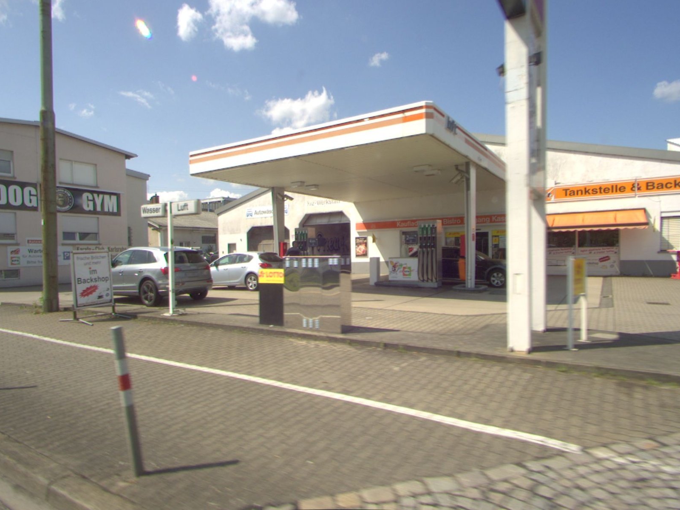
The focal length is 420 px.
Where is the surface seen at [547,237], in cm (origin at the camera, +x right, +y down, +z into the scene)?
(327, -27, 660)

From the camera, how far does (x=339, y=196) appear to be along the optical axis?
74.4 feet

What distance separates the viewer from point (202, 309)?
10.9 meters

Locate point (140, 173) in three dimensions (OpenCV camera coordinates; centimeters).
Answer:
(-1766, -696, 3707)

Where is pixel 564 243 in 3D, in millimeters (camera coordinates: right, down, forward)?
(13055, -656, 24386)

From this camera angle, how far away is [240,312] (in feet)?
33.4

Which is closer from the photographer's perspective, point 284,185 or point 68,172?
point 284,185

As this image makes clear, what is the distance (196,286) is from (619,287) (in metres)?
14.3

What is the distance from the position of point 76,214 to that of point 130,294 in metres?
14.2

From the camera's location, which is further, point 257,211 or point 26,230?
point 257,211

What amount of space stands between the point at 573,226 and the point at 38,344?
61.5 feet

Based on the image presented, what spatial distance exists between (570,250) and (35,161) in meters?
27.0

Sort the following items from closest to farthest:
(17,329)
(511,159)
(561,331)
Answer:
(511,159), (561,331), (17,329)

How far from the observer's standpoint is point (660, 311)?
984 centimetres

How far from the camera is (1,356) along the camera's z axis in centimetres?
608

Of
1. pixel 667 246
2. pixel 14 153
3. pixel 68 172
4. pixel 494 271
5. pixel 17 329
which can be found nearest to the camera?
pixel 17 329

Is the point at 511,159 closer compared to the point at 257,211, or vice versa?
the point at 511,159

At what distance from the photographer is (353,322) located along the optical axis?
881 centimetres

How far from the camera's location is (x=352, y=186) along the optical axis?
19.0m

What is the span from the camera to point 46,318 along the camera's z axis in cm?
962

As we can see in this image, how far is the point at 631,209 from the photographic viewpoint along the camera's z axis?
1812cm

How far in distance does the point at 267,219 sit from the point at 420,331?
75.2ft

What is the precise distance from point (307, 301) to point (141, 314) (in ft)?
19.2
